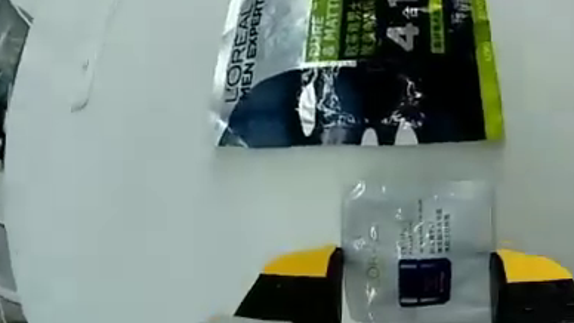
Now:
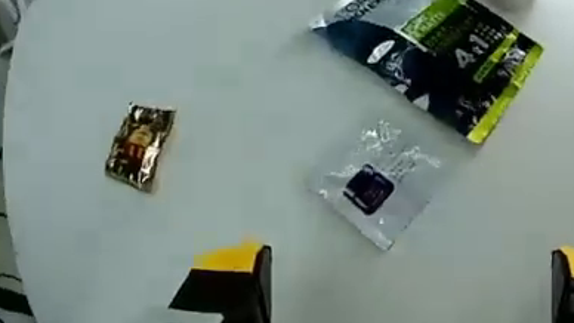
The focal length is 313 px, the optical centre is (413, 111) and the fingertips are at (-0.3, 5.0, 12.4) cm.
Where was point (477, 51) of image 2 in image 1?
[410, 13]
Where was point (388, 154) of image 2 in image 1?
[411, 228]
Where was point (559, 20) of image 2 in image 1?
out of view
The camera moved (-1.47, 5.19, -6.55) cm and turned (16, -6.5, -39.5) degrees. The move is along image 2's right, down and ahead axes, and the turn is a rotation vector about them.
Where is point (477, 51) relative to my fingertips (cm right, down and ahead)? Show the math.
Same point in image 1: (410, 13)
Lens distortion: small
Without the rotation = (410, 13) rotated by (-16, 6.5, 39.5) degrees = (475, 128)
Shift in y = 128 - 51 = 77 px
Pixels from centre = 128 - 111 = 17 px
Depth = (focal length * move down - pixels from centre * move ahead) / shift = (313 * 5.19 - 17 * (-6.55)) / 77 = (1624.47 - (-111.35)) / 77 = 1735.82 / 77 = 22.5 cm
Right of the camera ≈ 4.7 cm
Down from the camera ≈ -4.5 cm
From the fingertips = (right, down, depth) - fingertips = (4.7, -4.5, 22.5) - (-0.3, 5.0, 12.4) = (5.0, -9.5, 10.1) cm
Between the fingers? no
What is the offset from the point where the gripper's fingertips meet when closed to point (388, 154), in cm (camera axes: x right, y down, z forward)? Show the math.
Same point in image 1: (411, 228)
Lens distortion: small
Without the rotation = (411, 228) rotated by (-16, 6.5, 39.5) degrees = (330, 312)
Shift in y = 312 - 154 = 158 px
Pixels from centre = 312 - 111 = 201 px
Depth = (focal length * move down - pixels from centre * move ahead) / shift = (313 * 5.19 - 201 * (-6.55)) / 158 = (1624.47 - (-1316.55)) / 158 = 2941.02 / 158 = 18.6 cm
Right of the camera = (x - centre x) * depth / focal length = (388 - 413) * 18.6 / 313 = -1.5 cm
Down from the camera = (y - centre y) * depth / focal length = (154 - 111) * 18.6 / 313 = 2.6 cm
From the fingertips = (right, down, depth) - fingertips = (-1.5, 2.6, 18.6) - (-0.3, 5.0, 12.4) = (-1.2, -2.4, 6.2) cm
Between the fingers? no
